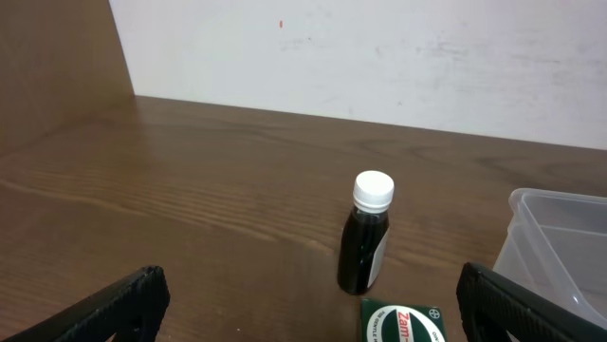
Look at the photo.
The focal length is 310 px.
Q: What's the distance between the gripper's fingertips and the container @ column 553, row 256?
A: 188 mm.
Q: How far is the fingertip position from the dark bottle @ column 367, row 224?
A: 154 mm.
Q: left or right of the gripper, the green Zam-Buk box @ column 393, row 323?
A: Right.
Q: Report the distance the green Zam-Buk box @ column 393, row 323 lies ahead of the fingertips along the gripper's heading.
A: 84 mm.
